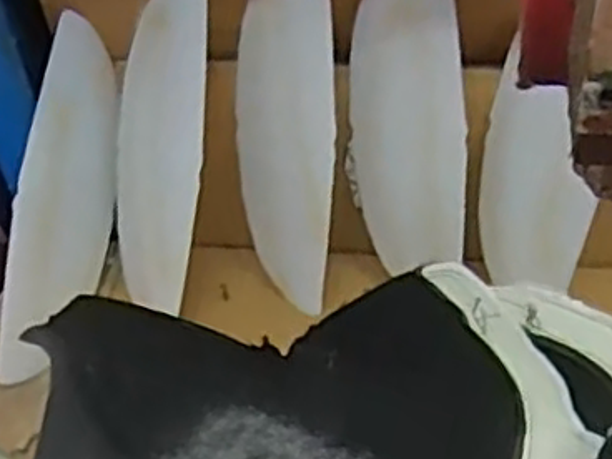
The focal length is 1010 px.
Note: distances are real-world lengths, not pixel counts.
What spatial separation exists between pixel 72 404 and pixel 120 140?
29.2cm

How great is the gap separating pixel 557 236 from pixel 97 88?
0.291 metres

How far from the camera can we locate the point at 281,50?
1.950 ft

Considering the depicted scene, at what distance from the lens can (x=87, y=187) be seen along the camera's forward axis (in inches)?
24.68

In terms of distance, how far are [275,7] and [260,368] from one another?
265 millimetres

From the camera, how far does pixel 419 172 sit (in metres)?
0.604

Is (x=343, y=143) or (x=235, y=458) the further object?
(x=343, y=143)

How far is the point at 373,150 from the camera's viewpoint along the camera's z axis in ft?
2.011

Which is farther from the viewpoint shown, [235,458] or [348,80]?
[348,80]

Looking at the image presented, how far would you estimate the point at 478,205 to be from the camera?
1.987 feet

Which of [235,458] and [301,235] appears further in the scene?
[301,235]

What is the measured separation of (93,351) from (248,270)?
26.6 cm

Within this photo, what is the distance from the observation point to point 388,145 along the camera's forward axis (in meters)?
0.607

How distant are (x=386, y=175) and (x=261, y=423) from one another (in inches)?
10.63

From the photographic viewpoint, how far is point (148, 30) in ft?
1.974

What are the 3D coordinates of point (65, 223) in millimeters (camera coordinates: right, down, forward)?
(-147, -4, 618)

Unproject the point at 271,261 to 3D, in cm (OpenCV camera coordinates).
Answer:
(-2.2, 2.0, 63.9)

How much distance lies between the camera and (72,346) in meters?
0.394

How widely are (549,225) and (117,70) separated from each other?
0.280 m

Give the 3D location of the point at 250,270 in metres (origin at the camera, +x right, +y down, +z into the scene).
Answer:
(-0.036, 0.026, 0.653)

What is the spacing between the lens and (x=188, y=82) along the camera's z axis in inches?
22.91
